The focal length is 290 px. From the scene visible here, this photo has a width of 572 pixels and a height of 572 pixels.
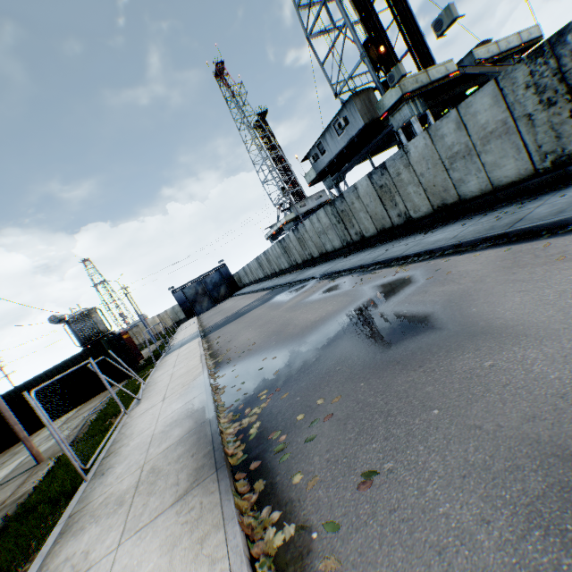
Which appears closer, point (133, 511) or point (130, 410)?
point (133, 511)

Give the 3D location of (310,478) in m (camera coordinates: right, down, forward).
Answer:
(0.27, 2.12, 3.15)

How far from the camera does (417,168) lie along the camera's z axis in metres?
11.2

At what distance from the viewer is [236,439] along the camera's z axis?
476 centimetres

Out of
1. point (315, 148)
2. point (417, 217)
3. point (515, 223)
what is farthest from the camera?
point (315, 148)

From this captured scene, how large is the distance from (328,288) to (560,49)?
367 inches

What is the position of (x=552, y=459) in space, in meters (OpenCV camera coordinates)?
(1.97, 1.29, 2.12)

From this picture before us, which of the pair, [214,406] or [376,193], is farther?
[376,193]

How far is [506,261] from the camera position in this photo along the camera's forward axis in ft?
18.6

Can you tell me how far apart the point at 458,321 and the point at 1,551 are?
29.2 ft

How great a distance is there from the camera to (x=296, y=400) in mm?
4906

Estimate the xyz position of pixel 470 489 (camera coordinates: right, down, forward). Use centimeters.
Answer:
(143, 158, 222)

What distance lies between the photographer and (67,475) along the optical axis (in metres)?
6.47

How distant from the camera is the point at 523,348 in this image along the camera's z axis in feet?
10.8

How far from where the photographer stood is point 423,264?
840cm

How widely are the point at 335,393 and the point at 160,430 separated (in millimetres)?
4395

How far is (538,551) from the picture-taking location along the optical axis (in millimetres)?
1715

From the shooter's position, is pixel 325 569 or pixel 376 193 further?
pixel 376 193

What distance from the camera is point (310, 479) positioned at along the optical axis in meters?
3.14

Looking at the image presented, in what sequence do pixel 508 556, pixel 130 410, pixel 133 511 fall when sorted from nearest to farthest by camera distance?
1. pixel 508 556
2. pixel 133 511
3. pixel 130 410

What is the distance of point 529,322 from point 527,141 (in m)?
7.19

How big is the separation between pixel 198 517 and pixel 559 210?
856 centimetres

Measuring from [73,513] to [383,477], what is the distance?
5.45 meters
